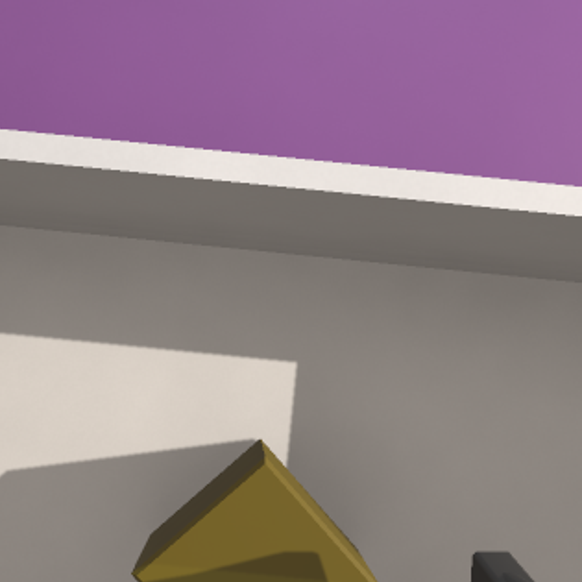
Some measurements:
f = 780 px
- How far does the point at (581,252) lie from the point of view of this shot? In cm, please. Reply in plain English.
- 16.7 cm or so.
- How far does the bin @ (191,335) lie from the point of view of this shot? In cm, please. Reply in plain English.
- 20.5 cm or so.
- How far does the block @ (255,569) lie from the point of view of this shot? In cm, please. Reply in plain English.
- 16.3 cm or so.
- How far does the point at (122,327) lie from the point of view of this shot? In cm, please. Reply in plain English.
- 20.4 cm or so.
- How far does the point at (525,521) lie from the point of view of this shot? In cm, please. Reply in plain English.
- 20.8 cm or so.
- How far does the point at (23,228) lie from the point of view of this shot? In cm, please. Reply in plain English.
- 20.5 cm or so.
